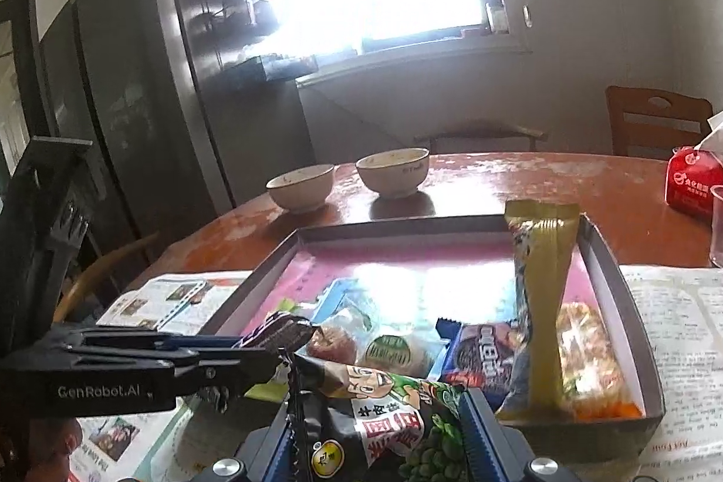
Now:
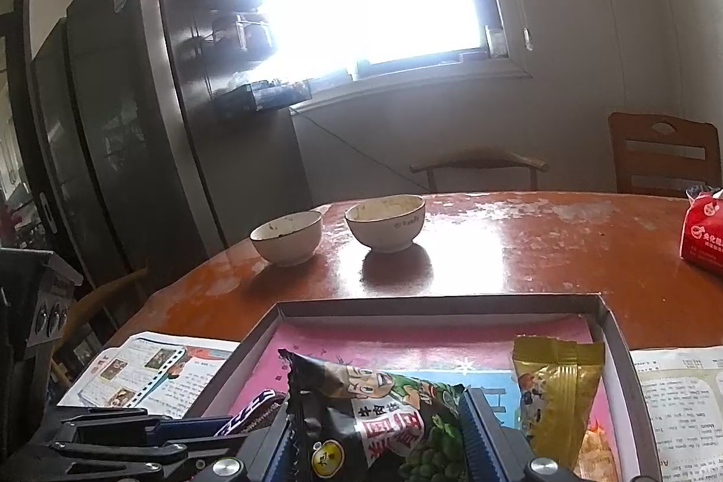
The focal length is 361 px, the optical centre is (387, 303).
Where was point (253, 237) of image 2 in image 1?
[270, 186]
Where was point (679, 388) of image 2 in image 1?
[662, 294]
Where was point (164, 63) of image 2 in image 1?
[176, 37]
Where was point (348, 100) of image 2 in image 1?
[353, 74]
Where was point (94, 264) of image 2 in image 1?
[103, 235]
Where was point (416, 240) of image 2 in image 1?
[420, 188]
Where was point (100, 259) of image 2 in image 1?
[109, 230]
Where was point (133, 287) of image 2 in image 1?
[144, 252]
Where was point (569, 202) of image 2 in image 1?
[564, 161]
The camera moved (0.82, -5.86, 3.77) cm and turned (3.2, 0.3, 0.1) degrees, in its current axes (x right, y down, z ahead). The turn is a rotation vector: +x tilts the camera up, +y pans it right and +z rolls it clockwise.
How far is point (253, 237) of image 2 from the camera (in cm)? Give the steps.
Match in image 1: (270, 186)
Lens distortion: too large to triangulate
Estimated depth ~ 52.0 cm
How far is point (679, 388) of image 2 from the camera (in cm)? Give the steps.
Match in image 1: (662, 294)
Lens distortion: too large to triangulate
Estimated depth ~ 20.1 cm
